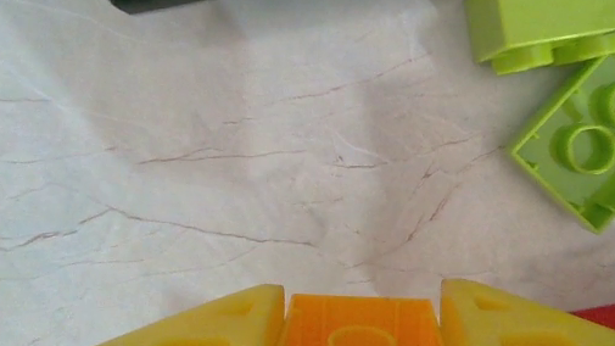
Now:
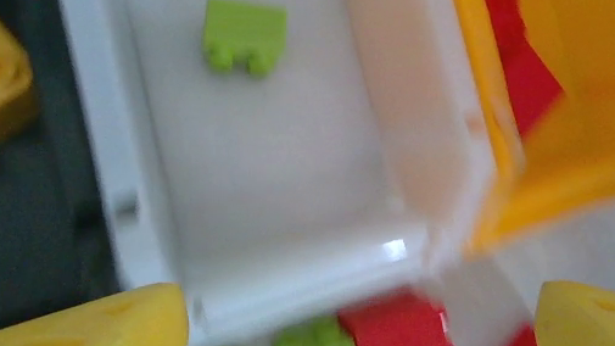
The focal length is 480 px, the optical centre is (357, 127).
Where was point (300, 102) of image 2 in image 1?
out of view
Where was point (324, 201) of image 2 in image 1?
out of view
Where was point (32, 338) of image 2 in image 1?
on the gripper
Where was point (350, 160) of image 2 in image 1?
out of view
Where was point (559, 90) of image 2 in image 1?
out of view
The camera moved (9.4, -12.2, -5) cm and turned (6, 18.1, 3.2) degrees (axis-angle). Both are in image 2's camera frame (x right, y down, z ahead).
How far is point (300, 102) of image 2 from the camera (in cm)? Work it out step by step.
Match in image 1: out of view, so can't triangulate
Depth ≈ 22.5 cm
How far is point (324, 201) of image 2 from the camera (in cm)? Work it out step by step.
Match in image 1: out of view, so can't triangulate
Depth ≈ 22.4 cm
